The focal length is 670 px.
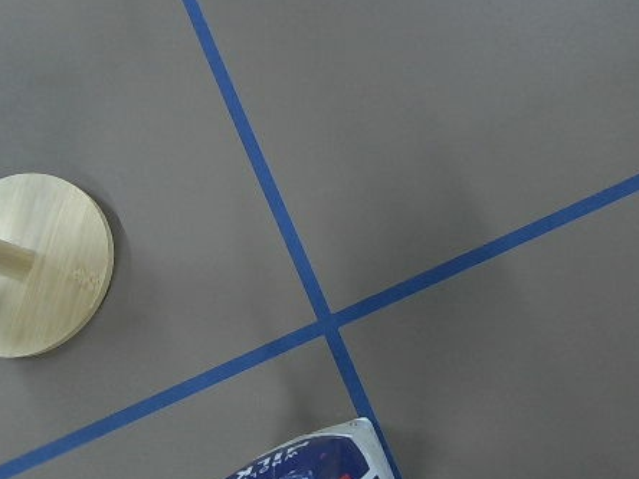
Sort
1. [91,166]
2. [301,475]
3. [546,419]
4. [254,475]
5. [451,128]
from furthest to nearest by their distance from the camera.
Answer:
1. [91,166]
2. [451,128]
3. [546,419]
4. [254,475]
5. [301,475]

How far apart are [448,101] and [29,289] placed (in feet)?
1.036

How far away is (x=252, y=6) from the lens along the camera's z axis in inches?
19.77

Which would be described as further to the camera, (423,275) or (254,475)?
(423,275)

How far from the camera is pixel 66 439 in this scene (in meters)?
0.456

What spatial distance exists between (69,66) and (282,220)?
0.206 meters

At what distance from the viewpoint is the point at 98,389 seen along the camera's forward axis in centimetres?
45.9

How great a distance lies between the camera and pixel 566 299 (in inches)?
16.87

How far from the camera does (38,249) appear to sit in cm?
47.2

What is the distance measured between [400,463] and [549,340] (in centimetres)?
12.3

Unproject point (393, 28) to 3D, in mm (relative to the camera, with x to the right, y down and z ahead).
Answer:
(54, -155, 483)

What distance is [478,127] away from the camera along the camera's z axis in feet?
1.508

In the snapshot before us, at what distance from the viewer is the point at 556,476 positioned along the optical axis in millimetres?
409

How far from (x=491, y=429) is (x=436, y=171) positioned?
172 millimetres

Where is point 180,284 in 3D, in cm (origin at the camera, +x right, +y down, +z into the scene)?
(-9.5, 3.0, 46.6)

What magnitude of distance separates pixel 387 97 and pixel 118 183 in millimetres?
202

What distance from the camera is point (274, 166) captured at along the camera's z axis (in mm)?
474

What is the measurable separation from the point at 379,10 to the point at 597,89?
0.548ft

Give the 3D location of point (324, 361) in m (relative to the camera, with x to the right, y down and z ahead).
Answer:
(0.004, 0.080, 0.442)

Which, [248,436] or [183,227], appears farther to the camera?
[183,227]

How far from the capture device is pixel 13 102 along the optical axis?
513 millimetres

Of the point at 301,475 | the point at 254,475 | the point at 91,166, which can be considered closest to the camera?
the point at 301,475
